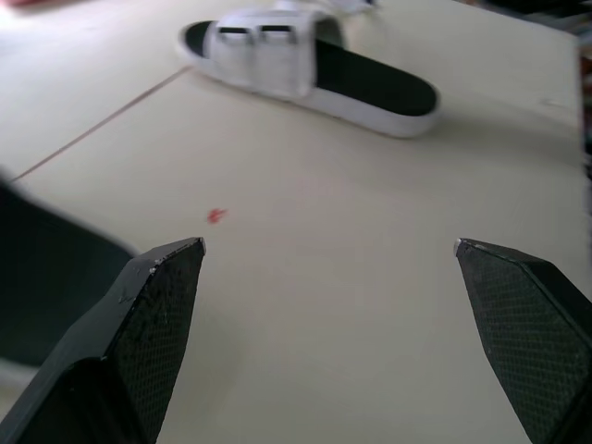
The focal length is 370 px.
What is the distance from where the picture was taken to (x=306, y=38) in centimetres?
28.6

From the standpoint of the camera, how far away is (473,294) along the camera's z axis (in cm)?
9.3

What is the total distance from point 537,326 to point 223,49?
310 millimetres

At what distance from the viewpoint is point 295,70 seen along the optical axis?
0.30m

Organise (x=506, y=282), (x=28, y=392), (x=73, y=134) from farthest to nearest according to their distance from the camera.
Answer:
(x=73, y=134) → (x=506, y=282) → (x=28, y=392)

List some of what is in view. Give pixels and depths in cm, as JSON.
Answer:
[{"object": "sandal", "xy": [305, 60], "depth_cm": 29.5}]

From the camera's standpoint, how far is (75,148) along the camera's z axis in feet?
0.88

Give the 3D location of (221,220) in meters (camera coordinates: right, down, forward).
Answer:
(-0.050, -0.001, 0.237)

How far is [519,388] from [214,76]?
0.33 metres

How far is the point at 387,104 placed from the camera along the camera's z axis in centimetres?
30.9

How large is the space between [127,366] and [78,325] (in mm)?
11

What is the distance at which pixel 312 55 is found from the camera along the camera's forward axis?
0.29 meters

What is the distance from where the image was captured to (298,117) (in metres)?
0.32

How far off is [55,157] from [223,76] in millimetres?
151

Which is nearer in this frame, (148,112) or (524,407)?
(524,407)

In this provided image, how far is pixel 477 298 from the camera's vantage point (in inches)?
3.56

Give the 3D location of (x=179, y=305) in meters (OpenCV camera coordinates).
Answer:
(-0.027, 0.019, 0.082)

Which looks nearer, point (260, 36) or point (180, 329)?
point (180, 329)
